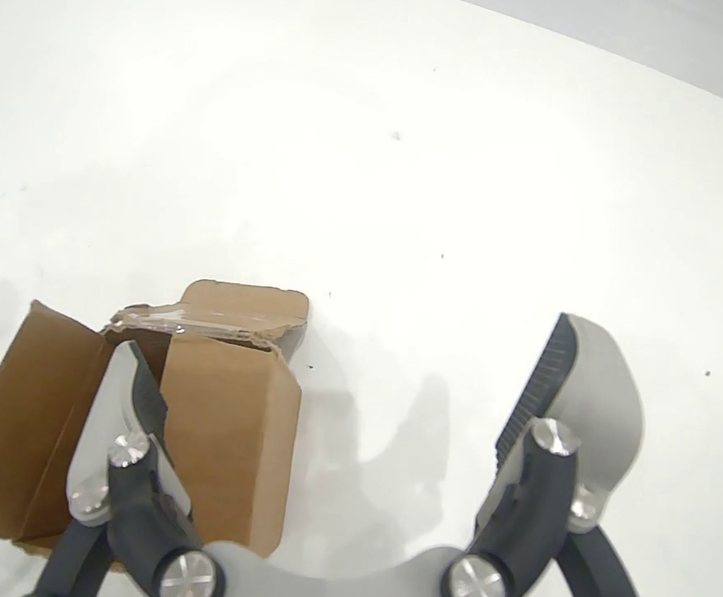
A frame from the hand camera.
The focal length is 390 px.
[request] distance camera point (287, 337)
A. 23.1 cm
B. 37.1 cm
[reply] A.
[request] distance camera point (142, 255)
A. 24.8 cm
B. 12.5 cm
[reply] A.
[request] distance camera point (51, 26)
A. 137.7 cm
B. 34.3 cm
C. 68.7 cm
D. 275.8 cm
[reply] B.
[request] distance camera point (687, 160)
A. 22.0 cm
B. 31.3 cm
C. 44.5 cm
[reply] B.
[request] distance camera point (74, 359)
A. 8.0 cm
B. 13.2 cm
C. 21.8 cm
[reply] B.
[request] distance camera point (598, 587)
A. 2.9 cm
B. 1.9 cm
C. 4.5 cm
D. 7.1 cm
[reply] D.
